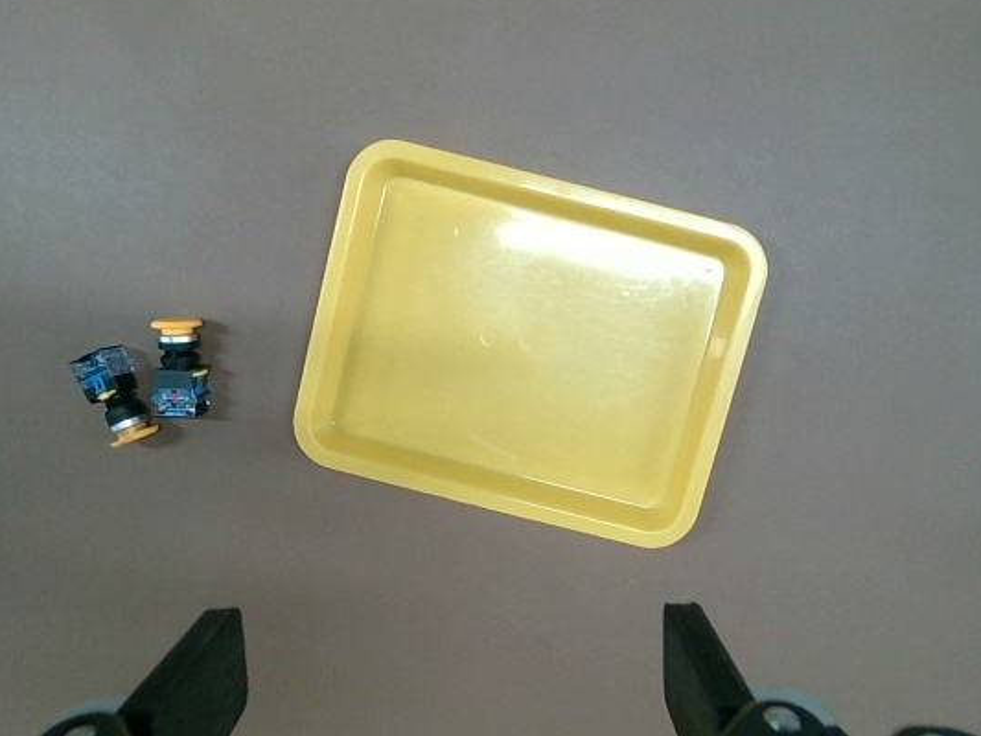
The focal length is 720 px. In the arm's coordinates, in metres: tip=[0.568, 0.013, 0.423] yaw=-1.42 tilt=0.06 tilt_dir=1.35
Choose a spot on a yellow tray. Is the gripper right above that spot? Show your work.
Yellow tray: pixel (527, 346)
Spot straight below the gripper: (513, 382)
Offset right in the picture ≈ 0.011 m
Offset up in the picture ≈ 0.030 m
Picture right, in the arm's axes = (cos(yaw), sin(yaw)) = (cos(-1.42), sin(-1.42)) = (0.150, -0.989)
Picture up, in the arm's axes = (-sin(yaw), cos(yaw)) = (0.989, 0.150)
Move = offset right × picture right + offset up × picture up = 0.011 × (0.150, -0.989) + 0.030 × (0.989, 0.150) = (0.031, -0.006) m
Goal = tip + move = (0.568, 0.013) + (0.031, -0.006) = (0.599, 0.007) m
Length of the move = √(0.031² + (-0.006)²) = 0.032 m
Lined up (within 0.02 m)? 0.032 ≥ 0.02, so no
